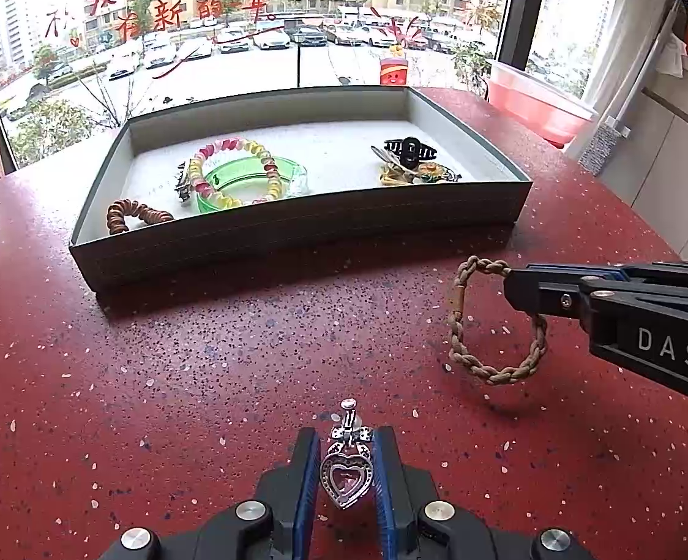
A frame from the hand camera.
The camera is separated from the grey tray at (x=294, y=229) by 21 centimeters.
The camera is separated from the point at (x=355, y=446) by 12 centimeters.
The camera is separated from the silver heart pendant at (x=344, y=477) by 12 centimeters.
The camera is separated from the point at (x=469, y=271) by 18 centimeters.
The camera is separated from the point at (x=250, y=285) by 20 centimeters.
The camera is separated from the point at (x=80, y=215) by 18 centimeters.
